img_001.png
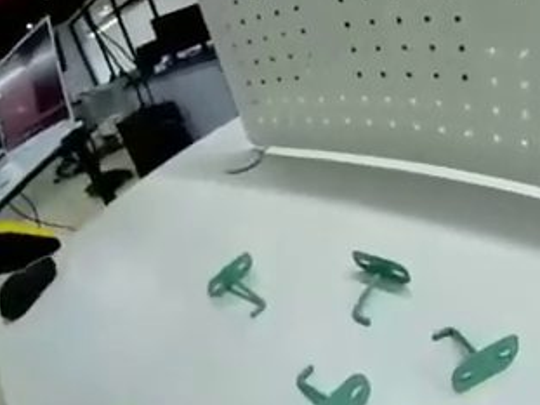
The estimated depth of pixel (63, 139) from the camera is 23.8 inches.
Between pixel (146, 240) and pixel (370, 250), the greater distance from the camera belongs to pixel (146, 240).
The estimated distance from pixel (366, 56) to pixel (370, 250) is 7.1 inches.
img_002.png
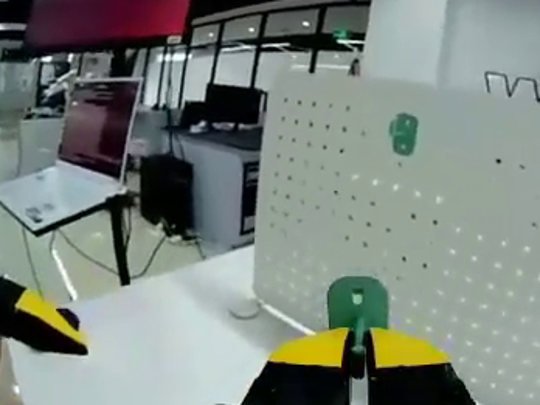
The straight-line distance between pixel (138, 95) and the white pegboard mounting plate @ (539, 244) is 29.5 inches.
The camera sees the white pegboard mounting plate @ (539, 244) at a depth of 9.1 inches.
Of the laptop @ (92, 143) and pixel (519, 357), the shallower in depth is pixel (519, 357).
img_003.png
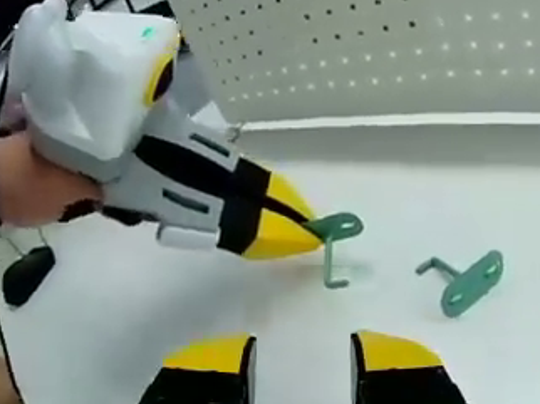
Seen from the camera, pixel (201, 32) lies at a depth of 16.0 inches.
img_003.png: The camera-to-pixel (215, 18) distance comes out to 15.0 inches.
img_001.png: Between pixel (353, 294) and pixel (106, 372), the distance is 7.8 inches.
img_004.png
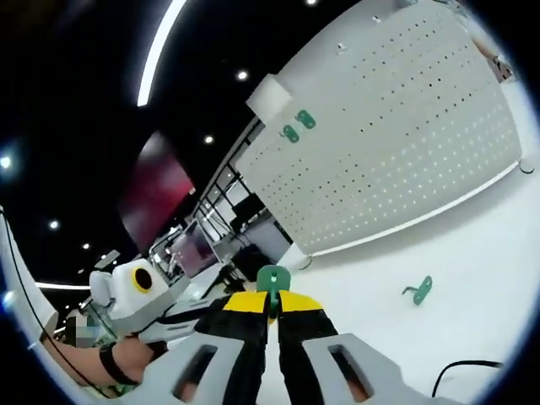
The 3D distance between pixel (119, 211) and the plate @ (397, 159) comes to 48.2 inches.
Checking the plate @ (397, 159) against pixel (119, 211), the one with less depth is the plate @ (397, 159).
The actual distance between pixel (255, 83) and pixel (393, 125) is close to 131.0 inches.
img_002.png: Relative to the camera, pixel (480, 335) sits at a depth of 11.3 inches.
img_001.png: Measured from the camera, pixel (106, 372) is 9.6 inches away.
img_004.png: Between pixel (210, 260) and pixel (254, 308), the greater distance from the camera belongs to pixel (210, 260).
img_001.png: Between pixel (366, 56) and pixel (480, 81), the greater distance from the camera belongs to pixel (366, 56).
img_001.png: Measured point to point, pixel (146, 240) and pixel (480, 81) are 14.5 inches apart.
